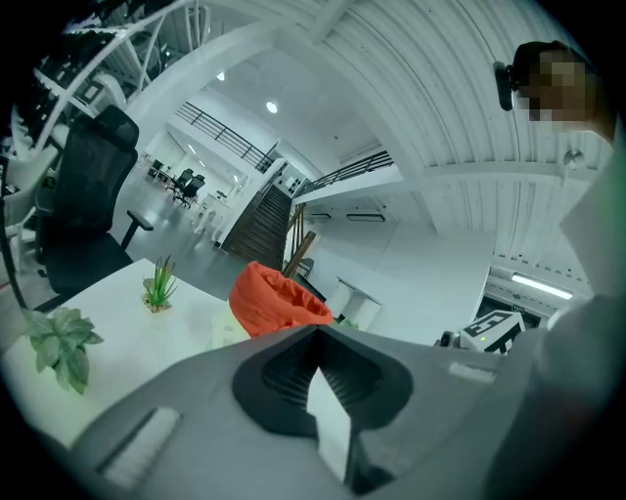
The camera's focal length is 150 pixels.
Answer this for the image: pixel column 313, row 333 closer to the camera than the container at column 276, row 298? Return JSON. Answer: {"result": true}
Answer this for the image: pixel column 188, row 279 closer to the camera than pixel column 390, row 284? Return JSON. Answer: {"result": true}
Answer this for the image: pixel column 343, row 378 closer to the camera than pixel column 277, row 236? Return JSON. Answer: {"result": true}
Answer this for the image: pixel column 283, row 142 closer to the camera than pixel column 211, row 309? Return JSON. Answer: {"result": false}
